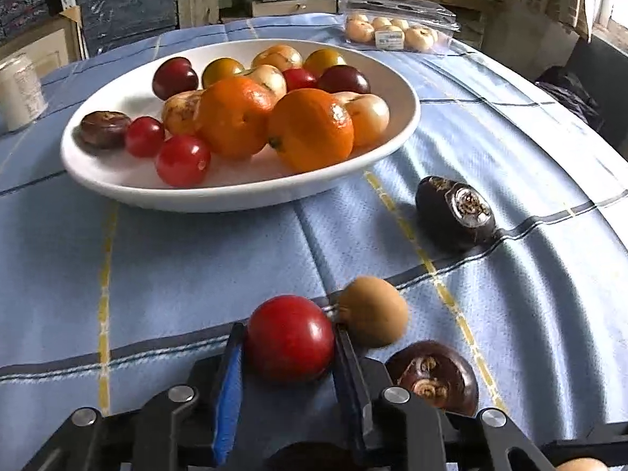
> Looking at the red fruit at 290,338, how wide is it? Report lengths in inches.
Roughly 1.1 inches.
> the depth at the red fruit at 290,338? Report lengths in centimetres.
Roughly 10.1 centimetres.
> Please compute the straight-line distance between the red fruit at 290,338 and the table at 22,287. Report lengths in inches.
Roughly 6.4 inches.
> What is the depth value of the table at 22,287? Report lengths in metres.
Roughly 0.144 metres.
